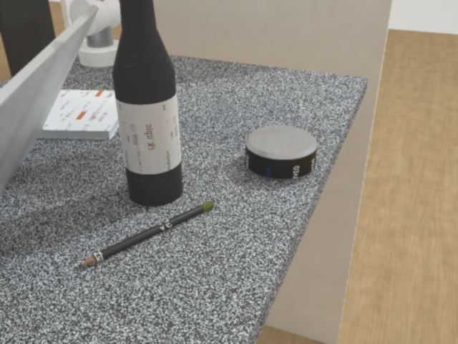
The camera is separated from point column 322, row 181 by 55.4 centimetres.
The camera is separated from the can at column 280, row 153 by 52.3 centimetres.
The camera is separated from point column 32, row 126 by 50.4 centimetres.
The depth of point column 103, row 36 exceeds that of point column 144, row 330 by 53.0 centimetres.
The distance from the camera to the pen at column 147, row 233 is 44.5 centimetres.
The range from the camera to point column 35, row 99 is 42.3 centimetres.
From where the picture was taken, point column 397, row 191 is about 210.7 centimetres away.
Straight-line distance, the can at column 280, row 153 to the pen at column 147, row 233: 17.5 centimetres.
